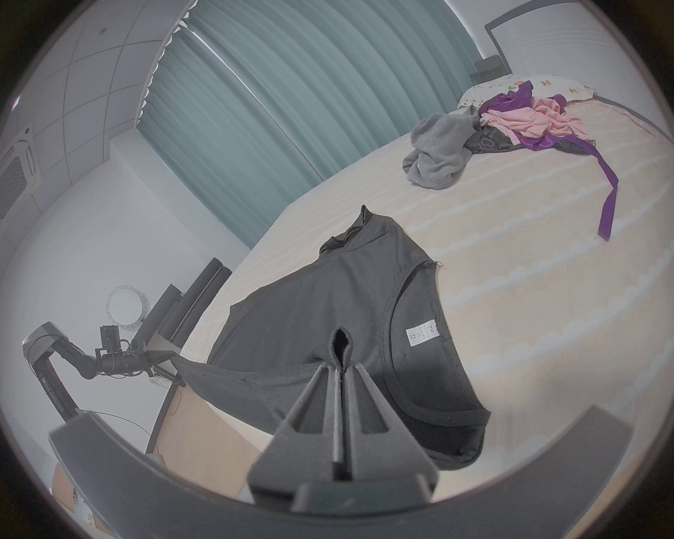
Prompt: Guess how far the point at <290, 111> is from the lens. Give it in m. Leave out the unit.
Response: 1.204

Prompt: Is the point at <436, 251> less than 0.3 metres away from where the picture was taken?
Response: yes

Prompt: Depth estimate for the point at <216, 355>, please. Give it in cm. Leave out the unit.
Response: 42.0

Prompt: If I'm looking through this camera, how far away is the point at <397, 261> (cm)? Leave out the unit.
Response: 24.9

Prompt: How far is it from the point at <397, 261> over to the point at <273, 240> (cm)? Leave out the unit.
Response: 80.7

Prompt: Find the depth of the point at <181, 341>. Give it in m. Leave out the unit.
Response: 1.571

